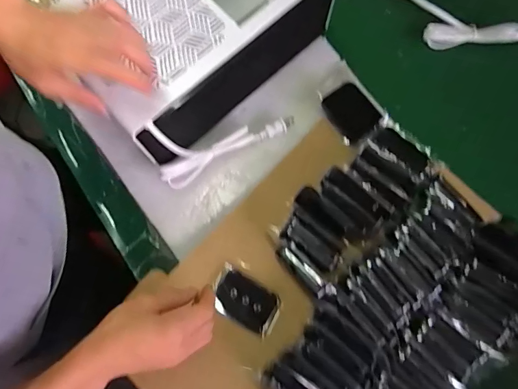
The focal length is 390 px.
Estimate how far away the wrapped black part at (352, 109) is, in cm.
57.3
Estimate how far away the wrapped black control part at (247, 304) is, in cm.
52.3
